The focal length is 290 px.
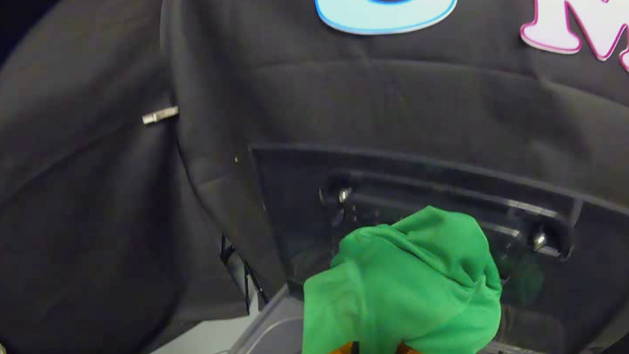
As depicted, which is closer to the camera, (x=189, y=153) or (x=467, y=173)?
(x=467, y=173)

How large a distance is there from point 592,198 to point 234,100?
2.545 ft

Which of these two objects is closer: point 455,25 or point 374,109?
point 455,25

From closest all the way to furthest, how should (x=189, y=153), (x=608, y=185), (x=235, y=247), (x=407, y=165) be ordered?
(x=407, y=165) < (x=608, y=185) < (x=189, y=153) < (x=235, y=247)

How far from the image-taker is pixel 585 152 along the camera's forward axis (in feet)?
1.213

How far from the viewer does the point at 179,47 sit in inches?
27.98

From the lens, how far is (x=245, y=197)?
34.89 inches

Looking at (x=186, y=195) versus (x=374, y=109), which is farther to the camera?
(x=186, y=195)

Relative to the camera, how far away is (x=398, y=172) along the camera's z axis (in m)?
0.200

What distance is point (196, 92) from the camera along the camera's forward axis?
2.521 ft

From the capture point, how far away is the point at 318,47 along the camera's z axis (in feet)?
1.871

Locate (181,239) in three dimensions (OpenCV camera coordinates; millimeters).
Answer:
(-481, 226, 925)

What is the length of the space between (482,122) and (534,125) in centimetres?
10.3

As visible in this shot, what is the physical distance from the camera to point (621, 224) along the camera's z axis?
106mm

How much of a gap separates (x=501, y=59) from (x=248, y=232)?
2.900ft

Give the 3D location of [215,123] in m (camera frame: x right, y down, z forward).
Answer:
(-0.292, -0.185, 0.802)

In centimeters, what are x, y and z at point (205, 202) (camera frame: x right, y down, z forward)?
(-36.1, 7.9, 90.1)

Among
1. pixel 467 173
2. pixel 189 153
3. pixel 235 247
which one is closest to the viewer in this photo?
pixel 467 173

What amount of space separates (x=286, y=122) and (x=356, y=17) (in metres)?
0.326

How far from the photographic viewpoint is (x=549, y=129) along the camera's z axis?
1.317 ft

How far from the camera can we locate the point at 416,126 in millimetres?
544

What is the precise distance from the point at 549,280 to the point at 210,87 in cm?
86.4

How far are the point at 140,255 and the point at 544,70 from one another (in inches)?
47.80
